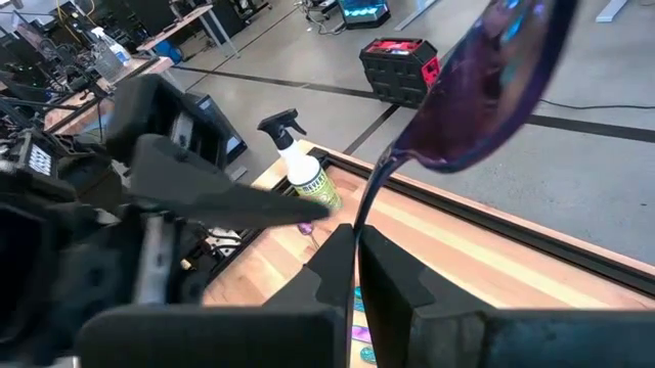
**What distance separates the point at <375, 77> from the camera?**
About 84.8 inches from the camera.

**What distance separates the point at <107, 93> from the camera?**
About 71.5 inches from the camera.

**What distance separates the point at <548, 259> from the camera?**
About 18.3 inches from the camera.

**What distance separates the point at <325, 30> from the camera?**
About 148.5 inches from the camera.

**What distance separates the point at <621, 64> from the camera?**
About 64.4 inches from the camera.

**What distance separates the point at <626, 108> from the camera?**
About 57.3 inches from the camera.

